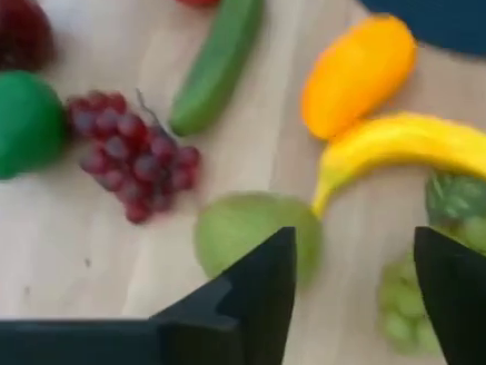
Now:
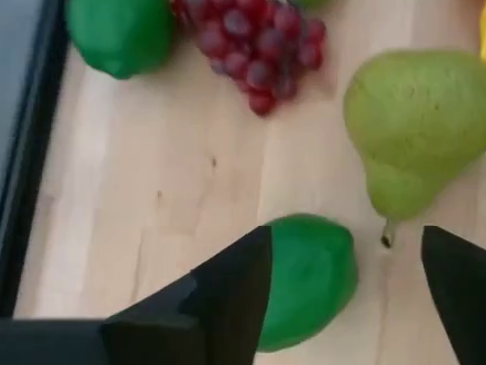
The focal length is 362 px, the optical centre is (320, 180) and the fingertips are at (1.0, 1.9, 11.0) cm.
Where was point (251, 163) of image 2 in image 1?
[123, 266]
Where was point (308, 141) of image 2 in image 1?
[176, 251]
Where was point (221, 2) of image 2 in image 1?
[105, 128]
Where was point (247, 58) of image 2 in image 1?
[124, 176]
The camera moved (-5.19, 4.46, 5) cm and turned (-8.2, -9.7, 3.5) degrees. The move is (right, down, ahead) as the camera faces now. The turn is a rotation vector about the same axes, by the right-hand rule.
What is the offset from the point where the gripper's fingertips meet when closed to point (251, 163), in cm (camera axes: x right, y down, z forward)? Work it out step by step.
Match in image 1: (123, 266)
Lens distortion: small
Without the rotation = (123, 266) rotated by (8.2, 9.7, -3.5) degrees = (203, 217)
Shift in y = 217 − 163 = 54 px
Pixels from centre = 217 − 180 = 37 px
Depth = (focal length × move down − pixels from centre × move ahead) / shift = (362 × 4.46 − 37 × 5) / 54 = (1614.52 − 185) / 54 = 1429.52 / 54 = 26.5 cm
Right of the camera = (x − centre x) × depth / focal length = (251 − 320) × 26.5 / 362 = -5.1 cm
Down from the camera = (y − centre y) × depth / focal length = (163 − 180) × 26.5 / 362 = -1.2 cm
Offset = (right, down, depth) − fingertips = (-5.1, -1.2, 26.5) − (1.0, 1.9, 11.0) = (-6.1, -3.1, 15.5) cm
If I closed now, would that point be between the fingertips? no
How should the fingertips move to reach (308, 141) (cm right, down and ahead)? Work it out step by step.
Match in image 1: (176, 251)
Lens distortion: small
Without the rotation = (176, 251) rotated by (8.2, 9.7, -3.5) degrees = (248, 202)
Shift in y = 202 − 141 = 61 px
Pixels from centre = 202 − 180 = 22 px
Depth = (focal length × move down − pixels from centre × move ahead) / shift = (362 × 4.46 − 22 × 5) / 61 = (1614.52 − 110) / 61 = 1504.52 / 61 = 24.7 cm
Right of the camera = (x − centre x) × depth / focal length = (308 − 320) × 24.7 / 362 = -0.8 cm
Down from the camera = (y − centre y) × depth / focal length = (141 − 180) × 24.7 / 362 = -2.7 cm
Offset = (right, down, depth) − fingertips = (-0.8, -2.7, 24.7) − (1.0, 1.9, 11.0) = (-1.8, -4.6, 13.7) cm
If I closed now, would that point be between the fingertips? no
